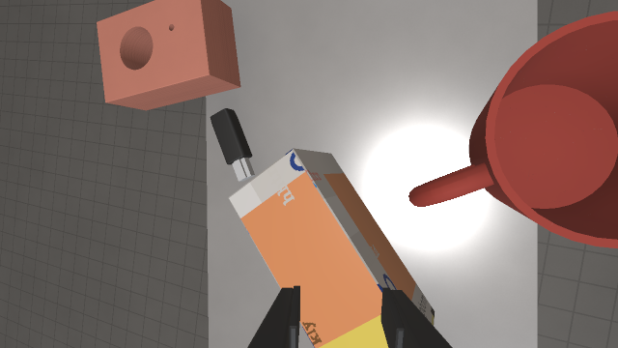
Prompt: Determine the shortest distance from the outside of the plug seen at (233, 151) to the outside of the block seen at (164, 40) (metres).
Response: about 0.017 m

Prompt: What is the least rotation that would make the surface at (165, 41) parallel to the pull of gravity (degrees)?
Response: about 90 deg

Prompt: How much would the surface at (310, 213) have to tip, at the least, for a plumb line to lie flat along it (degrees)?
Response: about 90 deg

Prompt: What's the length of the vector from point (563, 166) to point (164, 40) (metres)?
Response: about 0.270 m

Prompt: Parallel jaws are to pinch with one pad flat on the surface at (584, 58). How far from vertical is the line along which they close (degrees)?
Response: about 90 deg

